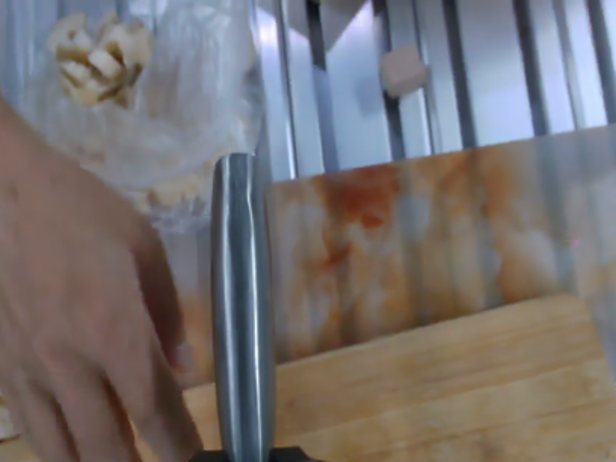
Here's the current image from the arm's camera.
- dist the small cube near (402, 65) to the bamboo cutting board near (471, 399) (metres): 0.190
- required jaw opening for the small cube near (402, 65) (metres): 0.023
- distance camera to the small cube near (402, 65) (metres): 0.391
